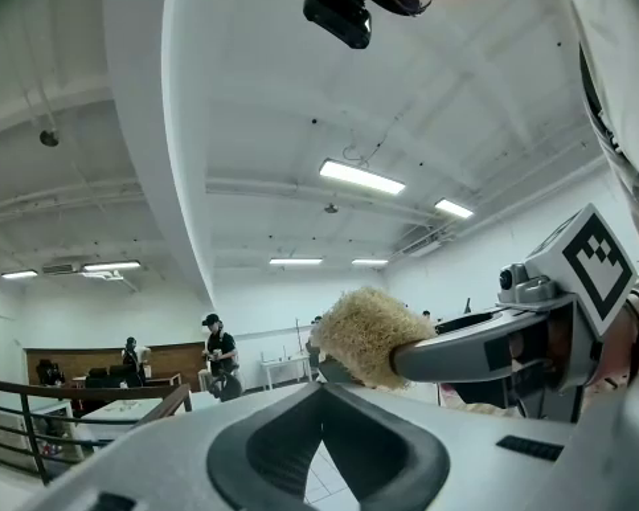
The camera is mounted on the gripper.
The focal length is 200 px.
The distance between the camera and pixel <163, 346> comes out to 3.58m.
In camera coordinates, pixel <383, 261> has a depth of 5.78m.
The depth of pixel <209, 289> is 3.14m.
Between pixel <495, 291> and pixel <258, 119>, the one more in the foreground is pixel <258, 119>.
The Euclidean distance from pixel <162, 253> to pixel <163, 346> measures 2.12m.
From where the picture was taken, pixel <162, 253> is about 3.64m away.
Pixel <425, 199> is at a depth of 4.17m.
The 3D distance between pixel <258, 119> and pixel <495, 291> comes to 5.78m.
